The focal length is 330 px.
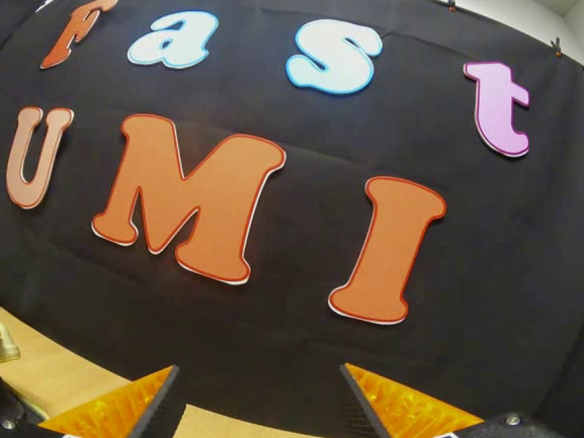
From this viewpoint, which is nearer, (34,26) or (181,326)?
(181,326)

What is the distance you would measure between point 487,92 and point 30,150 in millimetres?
1102

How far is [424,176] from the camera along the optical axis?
1.894ft

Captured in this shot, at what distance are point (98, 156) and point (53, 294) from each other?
386 mm

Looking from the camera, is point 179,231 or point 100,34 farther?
point 100,34

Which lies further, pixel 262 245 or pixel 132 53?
pixel 132 53

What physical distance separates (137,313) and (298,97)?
1.918 feet

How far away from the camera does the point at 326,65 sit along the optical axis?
0.60m

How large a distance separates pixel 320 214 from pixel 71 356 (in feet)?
2.28

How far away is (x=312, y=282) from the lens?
0.57m

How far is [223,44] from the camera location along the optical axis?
0.62 m

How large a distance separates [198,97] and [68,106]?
35.8cm

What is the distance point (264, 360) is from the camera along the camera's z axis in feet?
1.85

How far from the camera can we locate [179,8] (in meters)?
0.65

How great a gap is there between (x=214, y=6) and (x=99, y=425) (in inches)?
35.78

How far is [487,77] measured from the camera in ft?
1.93

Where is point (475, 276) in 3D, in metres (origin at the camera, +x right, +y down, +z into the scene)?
(0.363, 0.124, 0.559)

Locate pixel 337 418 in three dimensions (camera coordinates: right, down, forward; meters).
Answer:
(0.109, 0.471, 0.560)

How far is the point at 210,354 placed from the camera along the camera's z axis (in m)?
0.57

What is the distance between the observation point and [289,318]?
0.56 metres

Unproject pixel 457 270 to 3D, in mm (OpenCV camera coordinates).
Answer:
(321, 109, 561)
